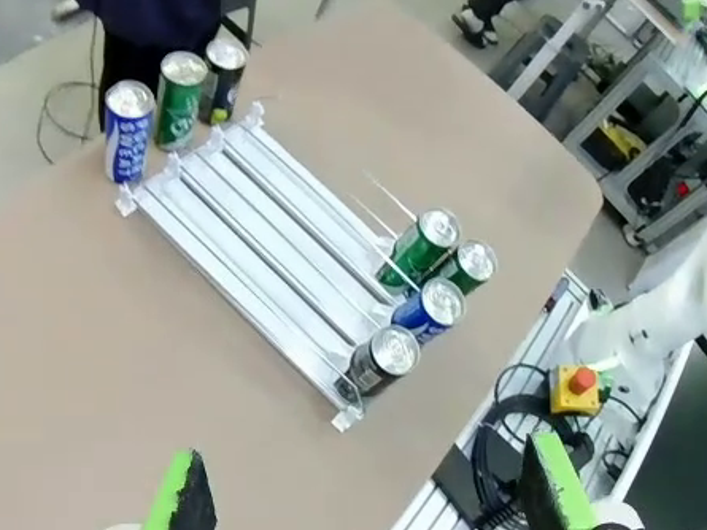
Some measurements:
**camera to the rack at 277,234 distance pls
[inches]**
About 27.8 in from the camera.

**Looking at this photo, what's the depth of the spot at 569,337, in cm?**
Roughly 101.2 cm.

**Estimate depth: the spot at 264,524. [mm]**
552 mm or so.

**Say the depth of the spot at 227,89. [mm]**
I'd estimate 697 mm.

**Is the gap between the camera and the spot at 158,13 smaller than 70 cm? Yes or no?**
No

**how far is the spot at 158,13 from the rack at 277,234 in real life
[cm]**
Roughly 51.4 cm.

